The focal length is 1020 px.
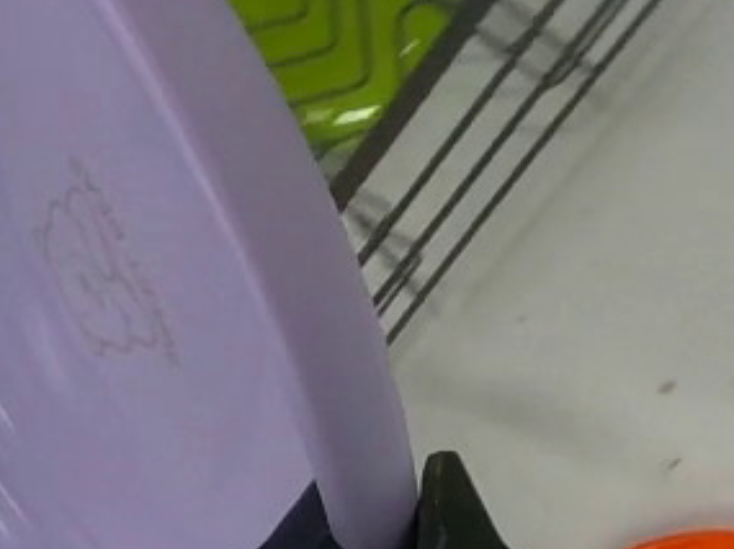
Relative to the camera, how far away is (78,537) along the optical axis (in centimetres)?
21.9

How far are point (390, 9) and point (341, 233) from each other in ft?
1.145

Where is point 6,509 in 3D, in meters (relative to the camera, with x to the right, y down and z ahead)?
(-0.080, 0.053, 0.230)

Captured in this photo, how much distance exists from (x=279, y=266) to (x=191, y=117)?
0.63 inches

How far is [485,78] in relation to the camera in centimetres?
44.1

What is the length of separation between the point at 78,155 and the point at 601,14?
275 millimetres

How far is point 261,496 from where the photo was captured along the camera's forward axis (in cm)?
16.5

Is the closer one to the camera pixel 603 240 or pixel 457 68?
pixel 603 240

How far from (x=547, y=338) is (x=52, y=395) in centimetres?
21.5

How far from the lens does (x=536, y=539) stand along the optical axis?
0.363m

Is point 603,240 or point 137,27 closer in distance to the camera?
point 137,27

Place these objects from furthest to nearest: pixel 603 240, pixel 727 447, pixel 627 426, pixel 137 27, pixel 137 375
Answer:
1. pixel 603 240
2. pixel 627 426
3. pixel 727 447
4. pixel 137 375
5. pixel 137 27

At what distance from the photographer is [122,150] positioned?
0.515 ft

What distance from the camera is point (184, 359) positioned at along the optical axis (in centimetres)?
17.2

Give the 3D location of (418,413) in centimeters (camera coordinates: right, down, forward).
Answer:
(2.2, 5.8, 41.8)

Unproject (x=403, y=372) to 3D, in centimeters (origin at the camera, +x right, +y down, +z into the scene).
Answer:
(1.6, 4.2, 43.0)

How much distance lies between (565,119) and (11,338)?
252mm

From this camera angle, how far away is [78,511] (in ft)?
0.712

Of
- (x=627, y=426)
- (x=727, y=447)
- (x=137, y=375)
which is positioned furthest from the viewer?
(x=627, y=426)

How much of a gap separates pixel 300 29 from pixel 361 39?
2.6 cm

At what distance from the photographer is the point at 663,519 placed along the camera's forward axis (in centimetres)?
33.0

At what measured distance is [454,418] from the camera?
0.404 m

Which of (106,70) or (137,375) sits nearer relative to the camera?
(106,70)
